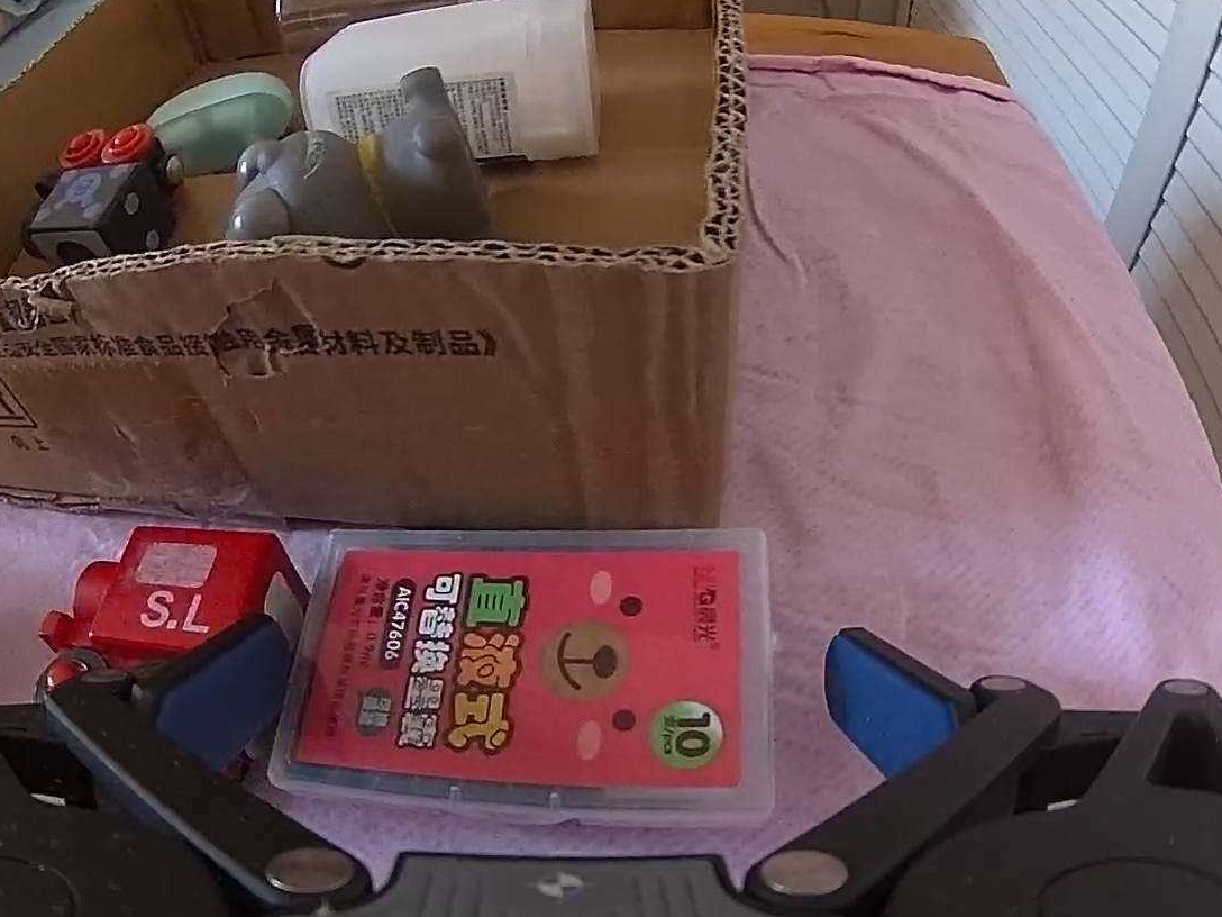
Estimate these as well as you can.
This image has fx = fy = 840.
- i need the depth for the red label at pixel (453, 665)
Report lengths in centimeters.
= 13
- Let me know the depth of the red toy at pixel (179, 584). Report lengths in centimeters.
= 15
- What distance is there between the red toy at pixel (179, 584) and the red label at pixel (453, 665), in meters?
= 0.06
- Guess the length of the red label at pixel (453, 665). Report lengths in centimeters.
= 7
